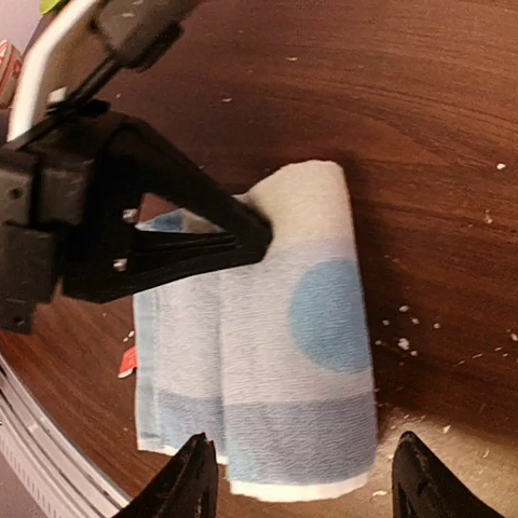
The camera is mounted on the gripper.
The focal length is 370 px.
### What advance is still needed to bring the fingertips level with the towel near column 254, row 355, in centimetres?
roughly 5.5 centimetres

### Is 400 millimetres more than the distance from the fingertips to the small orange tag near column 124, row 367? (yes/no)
yes

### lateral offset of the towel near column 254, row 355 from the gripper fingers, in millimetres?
19 millimetres left

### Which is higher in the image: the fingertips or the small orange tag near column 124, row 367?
the small orange tag near column 124, row 367

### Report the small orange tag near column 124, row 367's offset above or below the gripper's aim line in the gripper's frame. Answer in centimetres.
6.9 centimetres down

